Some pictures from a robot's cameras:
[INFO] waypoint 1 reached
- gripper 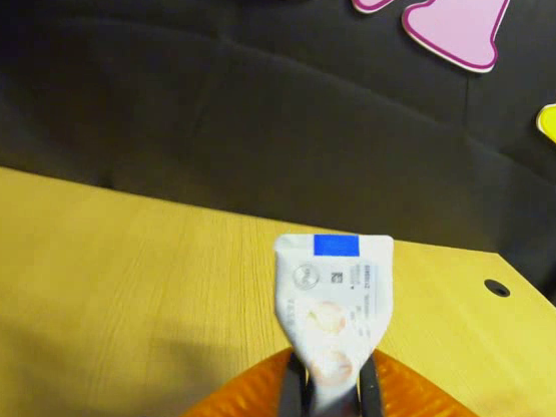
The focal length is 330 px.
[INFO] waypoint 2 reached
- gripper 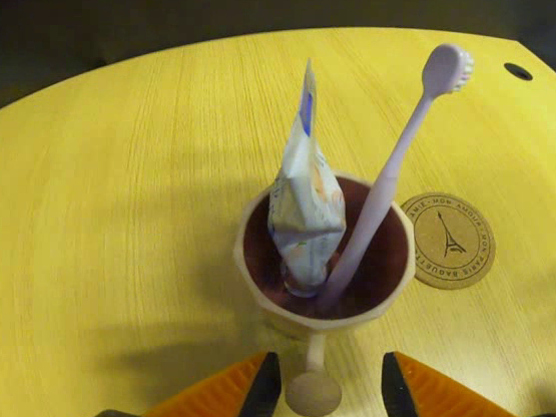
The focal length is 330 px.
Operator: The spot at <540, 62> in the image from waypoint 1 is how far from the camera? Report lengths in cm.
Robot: Roughly 29.6 cm.
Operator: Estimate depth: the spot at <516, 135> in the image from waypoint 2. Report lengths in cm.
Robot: Roughly 29.2 cm.
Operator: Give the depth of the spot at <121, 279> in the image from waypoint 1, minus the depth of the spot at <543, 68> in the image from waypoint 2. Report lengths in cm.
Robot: -11.5 cm.
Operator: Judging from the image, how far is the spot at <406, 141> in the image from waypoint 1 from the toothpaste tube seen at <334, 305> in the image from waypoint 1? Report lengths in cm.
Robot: Roughly 33.4 cm.
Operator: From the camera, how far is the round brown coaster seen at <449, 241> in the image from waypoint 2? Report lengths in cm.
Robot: Roughly 22.7 cm.
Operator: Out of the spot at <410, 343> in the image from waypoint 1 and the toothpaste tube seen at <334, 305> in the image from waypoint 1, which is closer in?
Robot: The toothpaste tube seen at <334, 305> in the image from waypoint 1.
